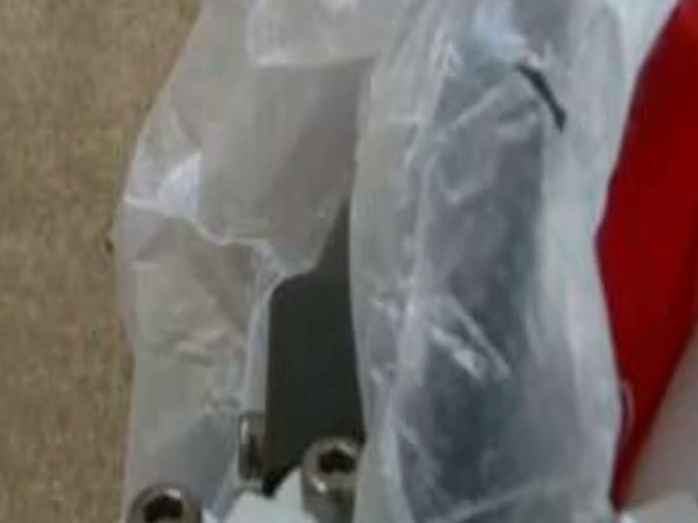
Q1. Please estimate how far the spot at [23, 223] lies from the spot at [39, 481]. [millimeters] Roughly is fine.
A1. 100 millimetres.

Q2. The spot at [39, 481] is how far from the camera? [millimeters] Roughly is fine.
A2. 391 millimetres.

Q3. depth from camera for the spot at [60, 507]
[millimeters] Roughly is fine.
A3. 392 millimetres.

